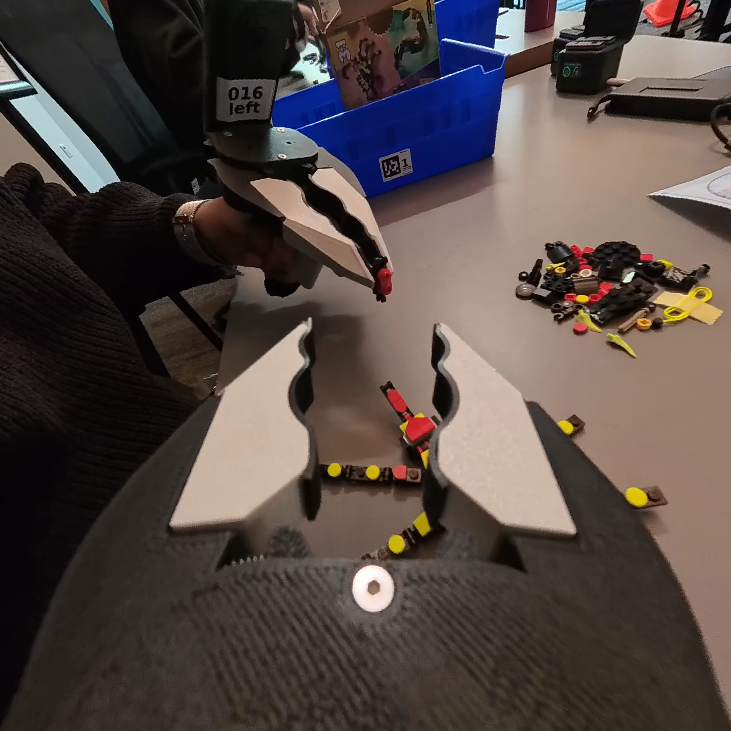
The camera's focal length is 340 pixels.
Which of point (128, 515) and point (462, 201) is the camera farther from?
point (462, 201)
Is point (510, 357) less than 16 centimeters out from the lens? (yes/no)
no
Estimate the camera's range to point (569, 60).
47.3 centimeters
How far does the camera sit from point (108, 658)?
4.8 centimeters
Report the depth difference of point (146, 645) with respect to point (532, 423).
-3.7 centimeters
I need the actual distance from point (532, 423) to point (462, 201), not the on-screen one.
37.1 centimeters
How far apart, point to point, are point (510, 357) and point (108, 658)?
23.8 centimeters
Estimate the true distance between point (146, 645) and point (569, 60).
72.6 centimeters
